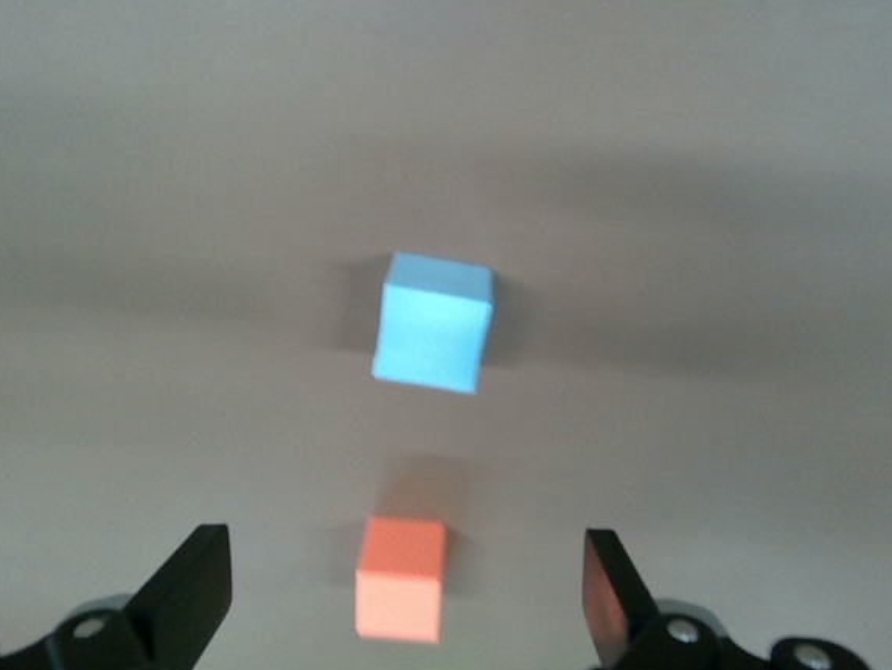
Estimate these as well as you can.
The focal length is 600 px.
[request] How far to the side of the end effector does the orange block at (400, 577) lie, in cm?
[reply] 2.5 cm to the left to line up with the orange block at (400, 577).
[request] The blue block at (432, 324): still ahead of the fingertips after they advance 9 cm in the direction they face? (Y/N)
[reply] Y
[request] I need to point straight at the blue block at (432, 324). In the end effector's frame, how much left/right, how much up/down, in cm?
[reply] In the gripper frame, pointing the fingers straight at the blue block at (432, 324) calls for a shift of 0.1 cm to the right and 3.8 cm up.
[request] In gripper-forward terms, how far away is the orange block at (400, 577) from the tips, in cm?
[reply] Close to 25.1 cm.
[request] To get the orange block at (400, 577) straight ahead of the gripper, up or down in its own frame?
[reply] In the gripper's own frame, the vertical direction toward the orange block at (400, 577) is down.
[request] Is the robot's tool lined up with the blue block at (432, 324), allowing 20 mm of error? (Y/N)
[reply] N
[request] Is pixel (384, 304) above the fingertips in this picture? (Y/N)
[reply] Y.
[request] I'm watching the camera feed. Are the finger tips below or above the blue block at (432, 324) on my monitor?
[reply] In the 2D image, the finger tips are below the blue block at (432, 324).
